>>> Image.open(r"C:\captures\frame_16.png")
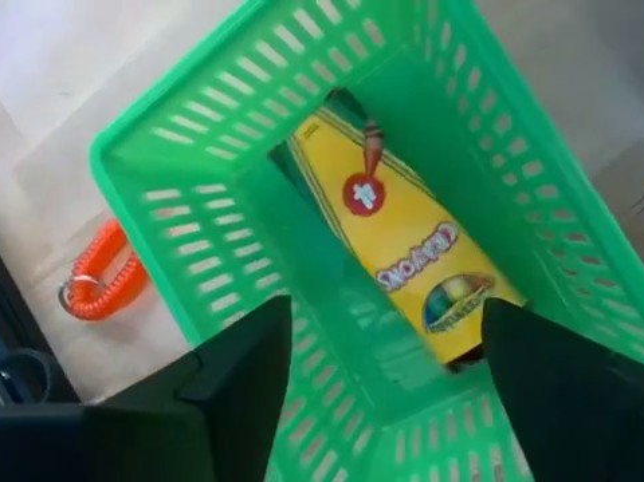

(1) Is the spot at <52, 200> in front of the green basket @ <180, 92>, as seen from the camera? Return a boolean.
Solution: false
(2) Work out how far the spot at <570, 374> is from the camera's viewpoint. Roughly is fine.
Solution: 0.07 metres
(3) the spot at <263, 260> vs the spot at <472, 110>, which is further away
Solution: the spot at <263, 260>
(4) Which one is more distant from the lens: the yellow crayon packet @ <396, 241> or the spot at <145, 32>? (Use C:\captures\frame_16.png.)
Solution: the spot at <145, 32>
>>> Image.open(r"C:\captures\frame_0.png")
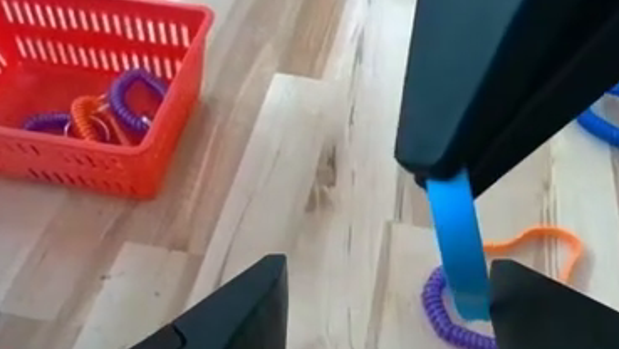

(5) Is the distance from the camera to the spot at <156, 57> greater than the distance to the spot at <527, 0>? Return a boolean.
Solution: true
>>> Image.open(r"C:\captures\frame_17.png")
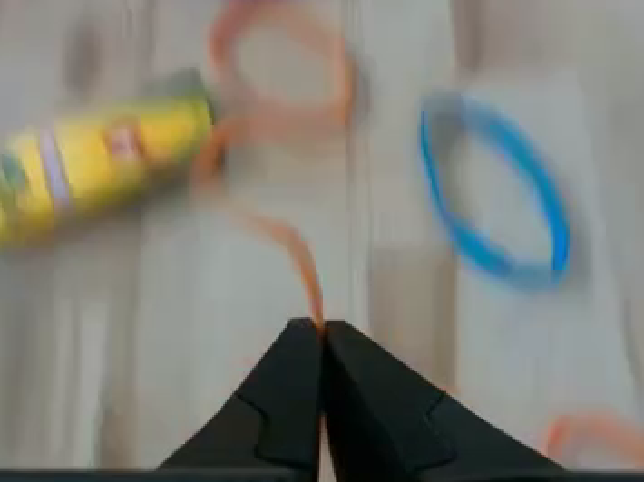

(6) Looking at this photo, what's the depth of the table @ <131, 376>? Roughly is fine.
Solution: 0.20 metres
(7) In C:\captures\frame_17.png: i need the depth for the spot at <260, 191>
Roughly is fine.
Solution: 0.22 metres
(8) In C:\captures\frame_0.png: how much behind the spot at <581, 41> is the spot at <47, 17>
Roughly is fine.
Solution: 0.26 metres
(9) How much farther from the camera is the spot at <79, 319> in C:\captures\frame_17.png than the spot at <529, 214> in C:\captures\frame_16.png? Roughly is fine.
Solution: 0.07 metres
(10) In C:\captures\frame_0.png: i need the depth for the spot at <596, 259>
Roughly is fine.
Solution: 0.28 metres
